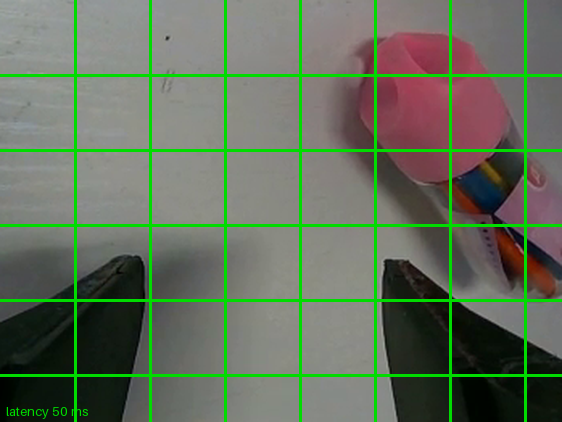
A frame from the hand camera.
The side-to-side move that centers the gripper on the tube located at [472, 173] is 0.069 meters to the right.
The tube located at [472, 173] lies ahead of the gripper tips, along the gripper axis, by 0.062 meters.
